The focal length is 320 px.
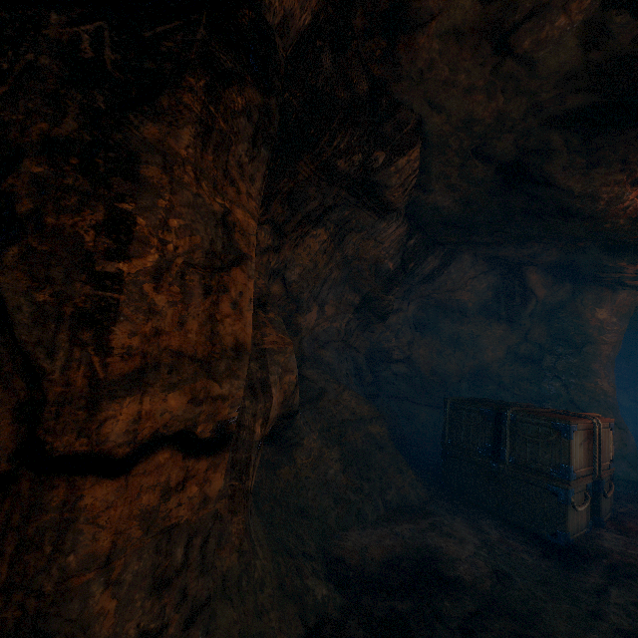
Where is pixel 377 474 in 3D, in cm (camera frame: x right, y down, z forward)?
(96, 254, 523)

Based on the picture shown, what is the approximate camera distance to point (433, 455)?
27.5 feet

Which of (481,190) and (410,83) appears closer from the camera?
(410,83)

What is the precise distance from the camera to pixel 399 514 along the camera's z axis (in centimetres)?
473

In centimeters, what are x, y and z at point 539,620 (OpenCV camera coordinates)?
(211, 288, 305)

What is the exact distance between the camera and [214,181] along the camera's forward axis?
1.96 m

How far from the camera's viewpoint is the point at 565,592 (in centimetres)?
343

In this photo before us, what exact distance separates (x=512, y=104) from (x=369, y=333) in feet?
16.8

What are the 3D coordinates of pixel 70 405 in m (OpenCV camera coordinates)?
(-1.05, 0.37, 1.35)

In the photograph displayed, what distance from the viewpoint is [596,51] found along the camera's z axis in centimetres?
282

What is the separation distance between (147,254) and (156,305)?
251 mm

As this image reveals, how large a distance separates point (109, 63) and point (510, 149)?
435 centimetres

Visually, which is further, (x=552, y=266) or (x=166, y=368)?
(x=552, y=266)

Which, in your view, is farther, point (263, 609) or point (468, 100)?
point (468, 100)

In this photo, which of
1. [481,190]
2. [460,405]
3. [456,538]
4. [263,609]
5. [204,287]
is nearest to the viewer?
[204,287]

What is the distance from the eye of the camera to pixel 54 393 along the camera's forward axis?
4.36ft

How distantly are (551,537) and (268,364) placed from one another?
4848mm

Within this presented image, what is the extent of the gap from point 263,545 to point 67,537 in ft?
6.75

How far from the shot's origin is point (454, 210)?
18.8 feet

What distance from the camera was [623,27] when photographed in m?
2.62

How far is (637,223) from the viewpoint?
4379 mm

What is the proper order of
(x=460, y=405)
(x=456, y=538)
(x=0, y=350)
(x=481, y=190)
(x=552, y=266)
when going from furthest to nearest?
1. (x=552, y=266)
2. (x=460, y=405)
3. (x=481, y=190)
4. (x=456, y=538)
5. (x=0, y=350)

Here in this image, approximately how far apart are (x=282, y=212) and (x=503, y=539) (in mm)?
5396
